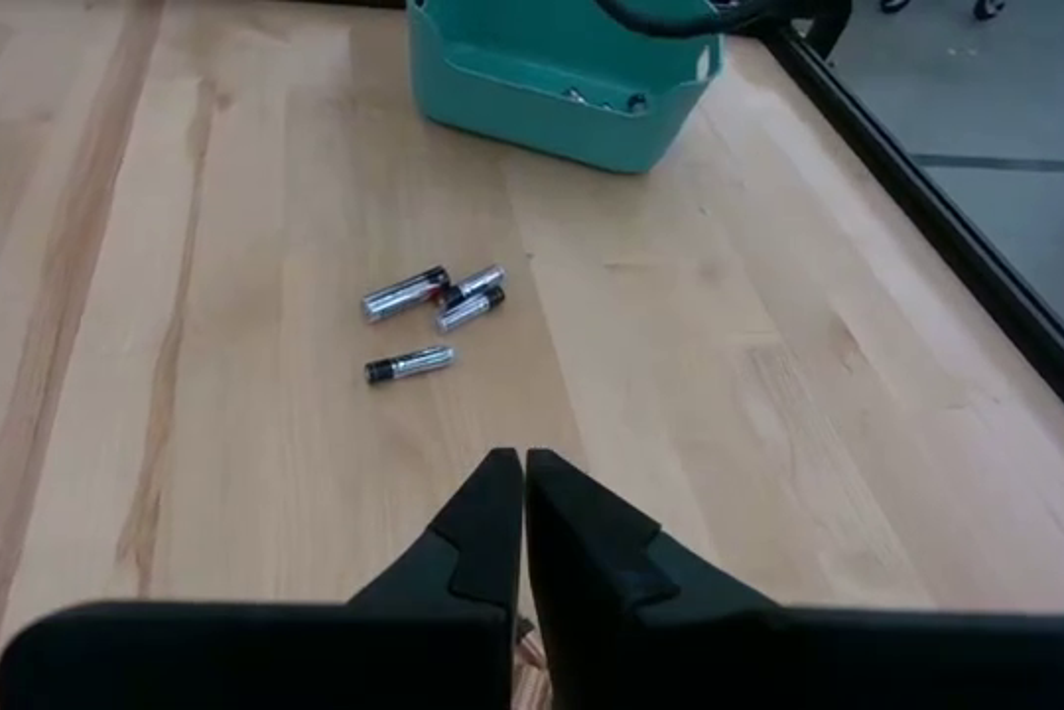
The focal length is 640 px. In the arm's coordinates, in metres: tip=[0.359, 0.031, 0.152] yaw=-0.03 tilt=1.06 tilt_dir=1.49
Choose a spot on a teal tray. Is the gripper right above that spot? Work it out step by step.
Teal tray: pixel (609, 117)
Spot straight below the gripper: (453, 691)
Offset right in the picture ~ 0.090 m
Offset up in the picture ~ 0.317 m
Picture right, in the arm's axes = (cos(yaw), sin(yaw)) = (cos(-0.03), sin(-0.03)) = (1.000, -0.030)
Picture up, in the arm's axes = (-sin(yaw), cos(yaw)) = (0.030, 1.000)
Move = offset right * picture right + offset up * picture up = 0.090 * (1.000, -0.030) + 0.317 * (0.030, 1.000) = (0.100, 0.314) m
Goal = tip + move = (0.359, 0.031) + (0.100, 0.314) = (0.459, 0.345) m
Length of the move = sqrt(0.100**2 + 0.314**2) = 0.330 m
Lined up (within 0.02 m)? 0.330 >= 0.02, so no
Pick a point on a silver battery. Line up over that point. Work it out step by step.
Silver battery: pixel (487, 298)
Spot straight below the gripper: (453, 691)
Offset right in the picture ~ 0.014 m
Offset up in the picture ~ 0.190 m
Picture right, in the arm's axes = (cos(yaw), sin(yaw)) = (cos(-0.03), sin(-0.03)) = (1.000, -0.030)
Picture up, in the arm's axes = (-sin(yaw), cos(yaw)) = (0.030, 1.000)
Move = offset right * picture right + offset up * picture up = 0.014 * (1.000, -0.030) + 0.190 * (0.030, 1.000) = (0.020, 0.190) m
Goal = tip + move = (0.359, 0.031) + (0.020, 0.190) = (0.379, 0.221) m
Length of the move = sqrt(0.020**2 + 0.190**2) = 0.191 m
Lined up to begin with (within 0.02 m)? 0.191 >= 0.02, so no
